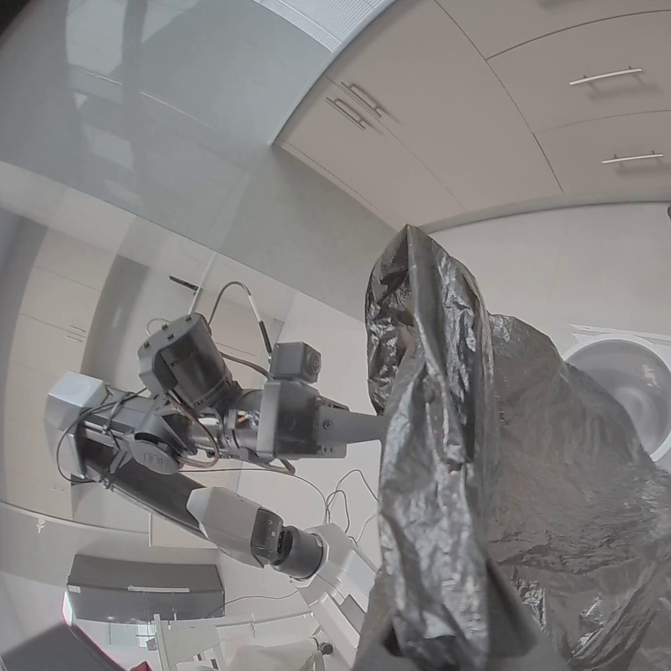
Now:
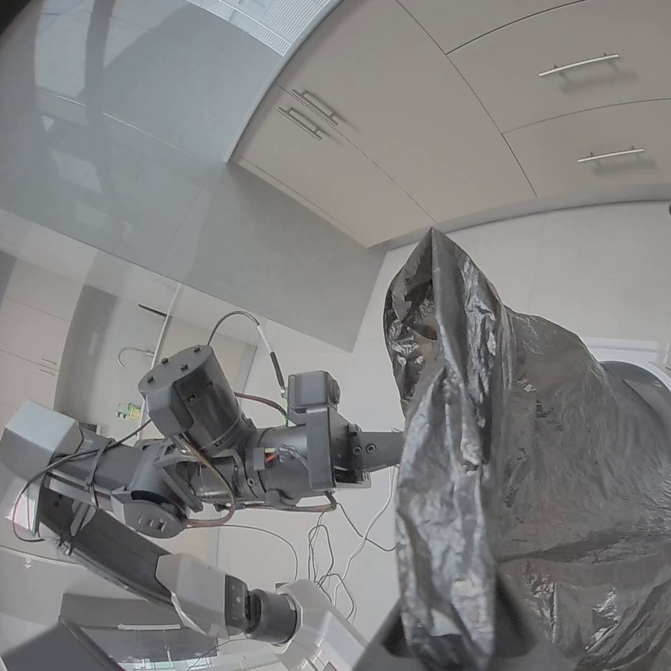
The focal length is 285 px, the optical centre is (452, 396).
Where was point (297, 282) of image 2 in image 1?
[332, 261]
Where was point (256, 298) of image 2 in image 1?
[293, 272]
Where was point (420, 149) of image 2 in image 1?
[457, 143]
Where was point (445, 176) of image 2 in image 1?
[478, 169]
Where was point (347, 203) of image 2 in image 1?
[383, 188]
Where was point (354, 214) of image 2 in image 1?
[389, 199]
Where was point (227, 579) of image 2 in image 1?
[262, 512]
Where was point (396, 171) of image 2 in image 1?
[433, 162]
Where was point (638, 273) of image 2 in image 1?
[653, 269]
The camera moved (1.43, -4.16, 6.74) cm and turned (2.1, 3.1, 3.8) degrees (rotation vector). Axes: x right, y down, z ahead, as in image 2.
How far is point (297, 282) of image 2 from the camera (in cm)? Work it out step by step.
Match in image 1: (332, 261)
Lens distortion: too large to triangulate
Depth by eye ≈ 95.5 cm
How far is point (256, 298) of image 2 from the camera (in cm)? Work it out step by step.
Match in image 1: (293, 272)
Lens distortion: too large to triangulate
Depth by eye ≈ 84.5 cm
